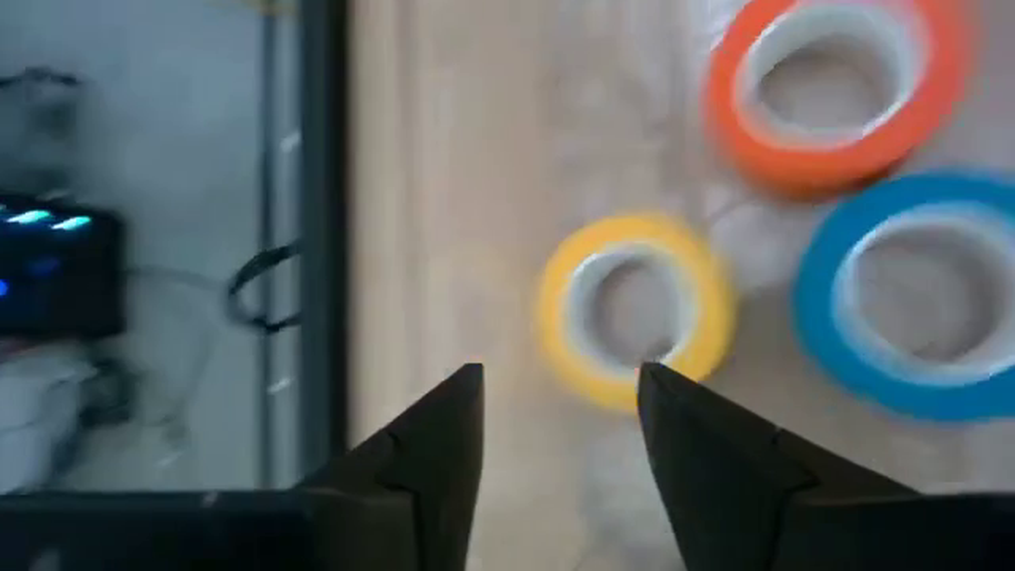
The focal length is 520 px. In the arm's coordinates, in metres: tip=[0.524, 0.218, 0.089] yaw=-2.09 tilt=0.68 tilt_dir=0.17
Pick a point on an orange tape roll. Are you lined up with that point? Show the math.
Orange tape roll: at (833, 78)
Spot straight below the gripper: (618, 377)
Gap right in the picture ≈ 0.063 m
Gap up in the picture ≈ 0.089 m
Picture right, in the arm's axes = (cos(yaw), sin(yaw)) = (cos(-2.09), sin(-2.09)) = (-0.496, -0.868)
Picture up, in the arm's axes = (-sin(yaw), cos(yaw)) = (0.868, -0.496)
Move = gap right × picture right + gap up × picture up = 0.063 × (-0.496, -0.868) + 0.089 × (0.868, -0.496) = (0.046, -0.099) m
New position = tip + move = (0.524, 0.218) + (0.046, -0.099) = (0.570, 0.119) m
Distance to move = √(0.046² + (-0.099)²) = 0.109 m
Lined up (within 0.02 m)? 0.109 ≥ 0.02, so no
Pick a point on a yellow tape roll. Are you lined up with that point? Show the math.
Yellow tape roll: at (636, 306)
Spot straight below the gripper: (618, 377)
Gap right in the picture ≈ -0.001 m
Gap up in the picture ≈ 0.024 m
Picture right, in the arm's axes = (cos(yaw), sin(yaw)) = (cos(-2.09), sin(-2.09)) = (-0.496, -0.868)
Picture up, in the arm's axes = (-sin(yaw), cos(yaw)) = (0.868, -0.496)
Move = gap right × picture right + gap up × picture up = -0.001 × (-0.496, -0.868) + 0.024 × (0.868, -0.496) = (0.021, -0.011) m
New position = tip + move = (0.524, 0.218) + (0.021, -0.011) = (0.545, 0.207) m
Distance to move = √(0.021² + (-0.011)²) = 0.024 m
Lined up (within 0.02 m)? 0.024 ≥ 0.02, so no
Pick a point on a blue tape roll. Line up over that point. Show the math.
Blue tape roll: at (919, 294)
Spot straight below the gripper: (618, 377)
Gap right in the picture ≈ 0.078 m
Gap up in the picture ≈ 0.023 m
Picture right, in the arm's axes = (cos(yaw), sin(yaw)) = (cos(-2.09), sin(-2.09)) = (-0.496, -0.868)
Picture up, in the arm's axes = (-sin(yaw), cos(yaw)) = (0.868, -0.496)
Move = gap right × picture right + gap up × picture up = 0.078 × (-0.496, -0.868) + 0.023 × (0.868, -0.496) = (-0.019, -0.079) m
New position = tip + move = (0.524, 0.218) + (-0.019, -0.079) = (0.505, 0.139) m
Distance to move = √((-0.019)² + (-0.079)²) = 0.081 m
Lined up before the move (within 0.02 m)? 0.081 ≥ 0.02, so no
